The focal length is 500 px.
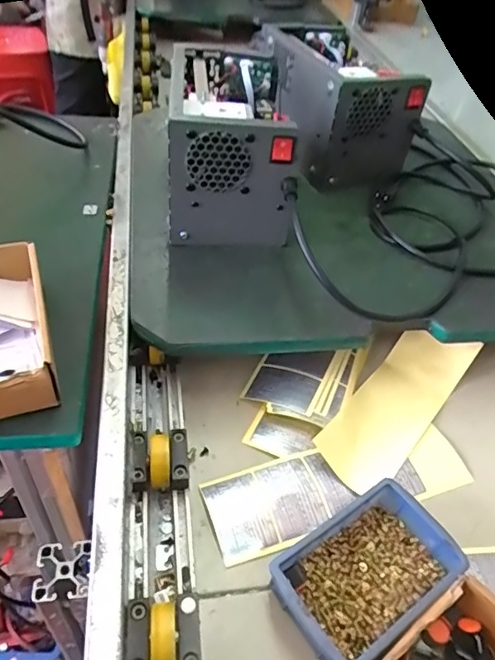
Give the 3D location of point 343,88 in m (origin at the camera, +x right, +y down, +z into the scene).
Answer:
(0.125, -0.315, 0.658)

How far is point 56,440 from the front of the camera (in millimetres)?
433

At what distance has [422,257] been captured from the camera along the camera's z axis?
654 millimetres

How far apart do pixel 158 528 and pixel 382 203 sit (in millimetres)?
529

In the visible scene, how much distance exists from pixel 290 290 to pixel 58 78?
5.073 ft

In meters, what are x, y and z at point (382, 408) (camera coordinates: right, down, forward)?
(0.158, 0.092, 0.591)

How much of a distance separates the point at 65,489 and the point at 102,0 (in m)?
1.404

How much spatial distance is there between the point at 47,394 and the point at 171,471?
126mm

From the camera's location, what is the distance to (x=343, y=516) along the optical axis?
1.396ft

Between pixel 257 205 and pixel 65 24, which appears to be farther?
pixel 65 24

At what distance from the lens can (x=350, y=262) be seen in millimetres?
634

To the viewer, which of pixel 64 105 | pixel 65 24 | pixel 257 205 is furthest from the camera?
pixel 64 105

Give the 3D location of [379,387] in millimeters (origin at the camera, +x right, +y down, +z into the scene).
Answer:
(160, 70, 610)

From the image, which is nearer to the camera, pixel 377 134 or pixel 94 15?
pixel 377 134

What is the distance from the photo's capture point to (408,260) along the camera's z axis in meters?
0.654

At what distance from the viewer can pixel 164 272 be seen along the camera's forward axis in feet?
1.970

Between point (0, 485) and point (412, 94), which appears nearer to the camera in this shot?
point (0, 485)

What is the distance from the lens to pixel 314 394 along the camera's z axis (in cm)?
55.7

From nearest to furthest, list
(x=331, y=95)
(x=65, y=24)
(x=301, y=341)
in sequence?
1. (x=301, y=341)
2. (x=331, y=95)
3. (x=65, y=24)

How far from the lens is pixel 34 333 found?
479 millimetres

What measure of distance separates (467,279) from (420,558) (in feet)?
1.120

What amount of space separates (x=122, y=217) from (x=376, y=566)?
0.508 meters

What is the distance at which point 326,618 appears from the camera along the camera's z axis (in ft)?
1.289
